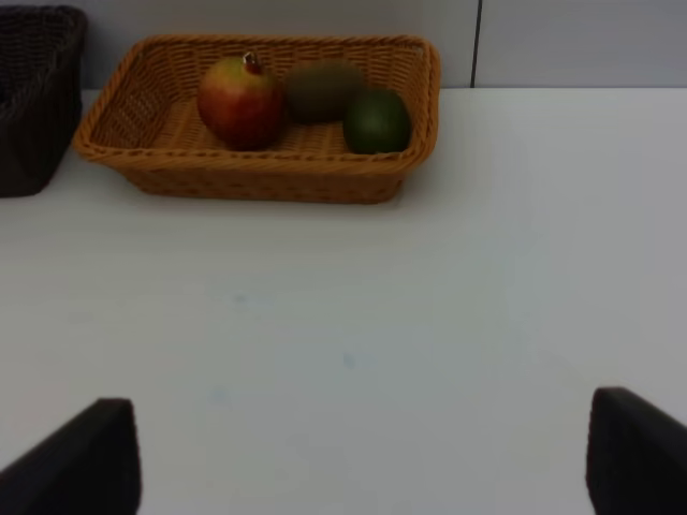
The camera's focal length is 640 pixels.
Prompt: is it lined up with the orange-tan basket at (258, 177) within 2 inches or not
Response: nope

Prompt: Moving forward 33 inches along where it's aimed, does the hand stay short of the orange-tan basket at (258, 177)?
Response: nope

